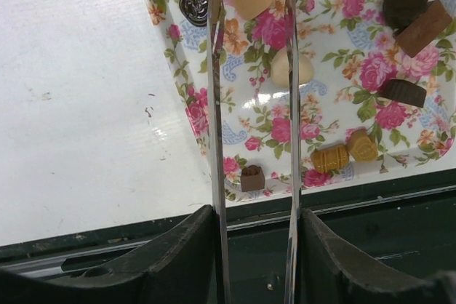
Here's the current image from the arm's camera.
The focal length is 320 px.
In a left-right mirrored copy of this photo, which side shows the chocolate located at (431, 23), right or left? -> left
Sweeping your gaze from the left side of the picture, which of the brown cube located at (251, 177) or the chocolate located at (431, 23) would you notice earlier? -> the brown cube
